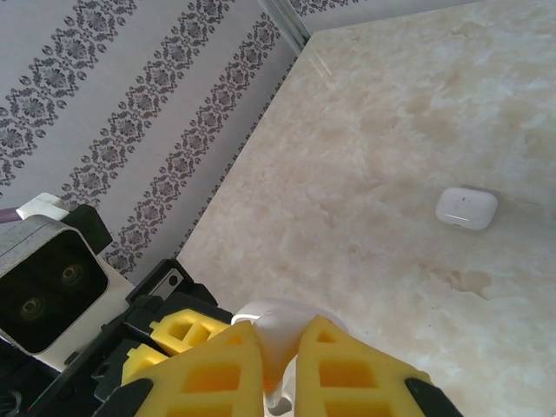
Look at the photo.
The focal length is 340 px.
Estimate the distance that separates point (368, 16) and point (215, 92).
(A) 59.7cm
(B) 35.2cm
B
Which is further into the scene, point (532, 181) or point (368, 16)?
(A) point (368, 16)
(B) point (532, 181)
A
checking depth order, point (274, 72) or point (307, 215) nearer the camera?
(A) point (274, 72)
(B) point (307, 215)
B
